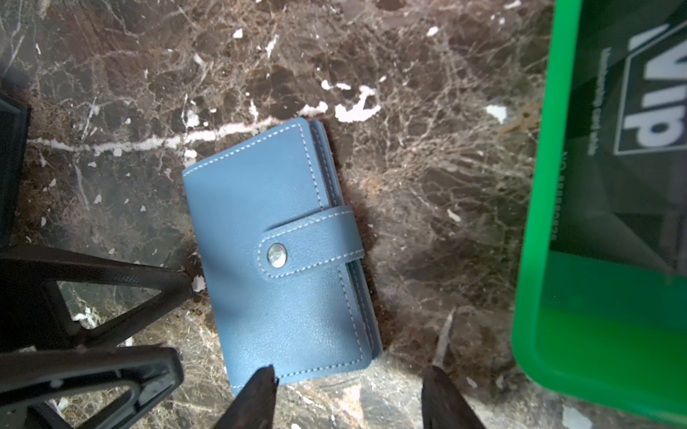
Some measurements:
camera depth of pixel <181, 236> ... 17.3 cm
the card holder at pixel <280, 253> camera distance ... 12.5 cm
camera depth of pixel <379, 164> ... 12.8 cm
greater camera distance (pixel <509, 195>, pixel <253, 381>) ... Pixel <509, 195>
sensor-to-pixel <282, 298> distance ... 12.6 cm
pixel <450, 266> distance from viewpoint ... 11.8 cm
